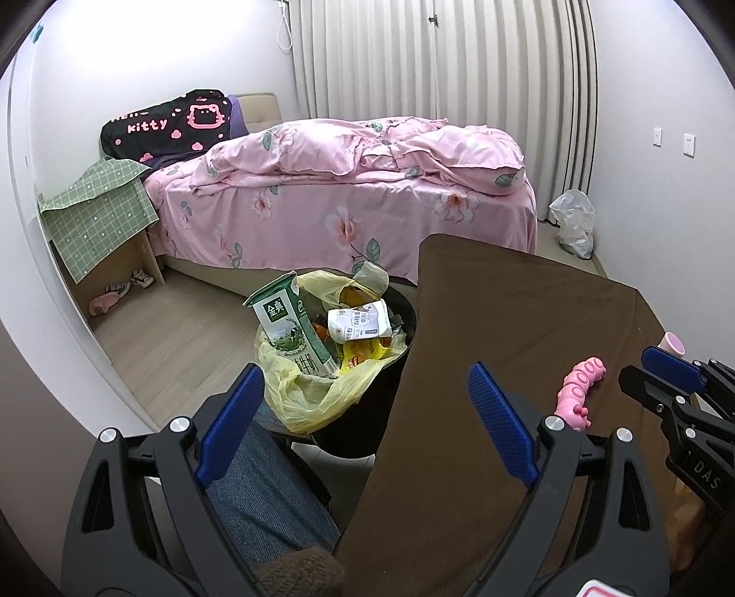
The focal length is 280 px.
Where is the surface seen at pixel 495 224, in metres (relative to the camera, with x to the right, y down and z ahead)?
(0.297, -0.154, 0.576)

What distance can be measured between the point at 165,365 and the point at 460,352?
1146mm

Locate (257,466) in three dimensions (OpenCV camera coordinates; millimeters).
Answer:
(-111, 179, 236)

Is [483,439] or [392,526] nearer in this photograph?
[392,526]

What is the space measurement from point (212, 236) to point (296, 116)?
2.113 meters

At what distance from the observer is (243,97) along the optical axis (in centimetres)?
176.5

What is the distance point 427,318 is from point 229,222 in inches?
35.77

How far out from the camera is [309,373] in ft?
1.200

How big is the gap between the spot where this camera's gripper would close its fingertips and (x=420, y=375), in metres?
0.165

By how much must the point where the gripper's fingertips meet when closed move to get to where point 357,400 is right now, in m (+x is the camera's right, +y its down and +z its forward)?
(-0.007, 0.074, 0.141)

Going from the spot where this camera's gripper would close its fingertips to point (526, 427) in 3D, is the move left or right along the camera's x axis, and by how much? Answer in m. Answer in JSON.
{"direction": "right", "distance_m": 0.049}

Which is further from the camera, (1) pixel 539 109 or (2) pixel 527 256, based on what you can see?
(1) pixel 539 109

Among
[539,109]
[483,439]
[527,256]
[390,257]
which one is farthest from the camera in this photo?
[539,109]

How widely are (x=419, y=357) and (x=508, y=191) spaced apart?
0.460 m

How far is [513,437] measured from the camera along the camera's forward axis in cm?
6.9

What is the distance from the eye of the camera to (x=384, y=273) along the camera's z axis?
0.456m

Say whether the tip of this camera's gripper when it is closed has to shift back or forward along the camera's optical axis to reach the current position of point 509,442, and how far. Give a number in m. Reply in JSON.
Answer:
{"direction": "back", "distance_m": 0.059}

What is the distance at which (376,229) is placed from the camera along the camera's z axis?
2.370 feet

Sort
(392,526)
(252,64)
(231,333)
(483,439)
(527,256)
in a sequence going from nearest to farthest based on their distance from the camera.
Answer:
(392,526) < (483,439) < (527,256) < (231,333) < (252,64)

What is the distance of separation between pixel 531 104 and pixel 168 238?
2.679 metres

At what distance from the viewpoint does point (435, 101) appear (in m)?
1.902

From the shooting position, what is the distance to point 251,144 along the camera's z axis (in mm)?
760

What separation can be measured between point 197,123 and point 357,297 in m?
1.945

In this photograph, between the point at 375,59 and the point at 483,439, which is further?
the point at 375,59

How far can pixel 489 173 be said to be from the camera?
513 mm

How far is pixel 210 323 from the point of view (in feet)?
3.700

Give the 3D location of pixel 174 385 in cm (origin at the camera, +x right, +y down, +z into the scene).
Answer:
(-72.1, 35.0, 85.5)
